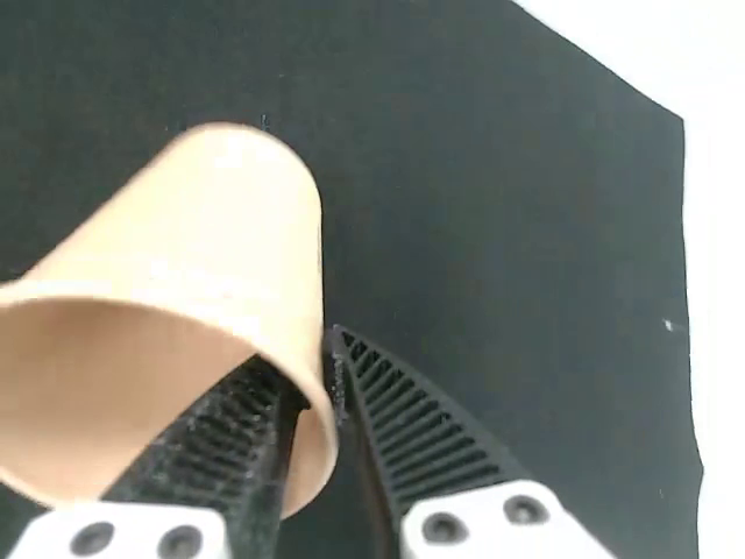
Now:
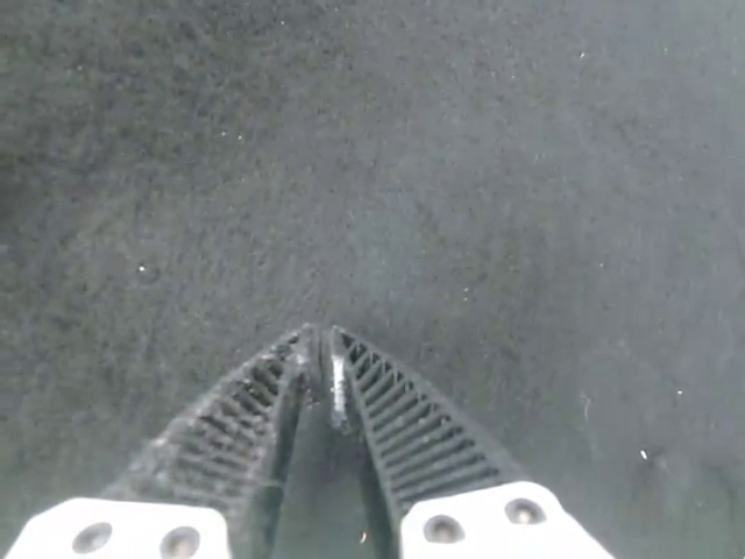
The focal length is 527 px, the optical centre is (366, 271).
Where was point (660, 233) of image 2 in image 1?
hidden
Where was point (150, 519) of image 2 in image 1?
on the gripper
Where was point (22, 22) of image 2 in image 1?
out of view
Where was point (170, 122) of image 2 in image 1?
out of view
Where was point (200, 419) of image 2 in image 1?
on the gripper
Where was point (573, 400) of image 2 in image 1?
out of view
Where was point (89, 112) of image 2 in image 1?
out of view
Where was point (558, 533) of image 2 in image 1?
on the gripper
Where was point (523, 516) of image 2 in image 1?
on the gripper
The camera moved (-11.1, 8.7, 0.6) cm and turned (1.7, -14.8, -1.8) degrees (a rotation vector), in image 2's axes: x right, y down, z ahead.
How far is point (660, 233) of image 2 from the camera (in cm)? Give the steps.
Same point in image 1: hidden, so can't triangulate
Estimated depth ≈ 21.3 cm
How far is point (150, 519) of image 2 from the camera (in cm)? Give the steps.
Same point in image 1: it moves with the camera, so can't triangulate
Estimated depth ≈ 7.5 cm
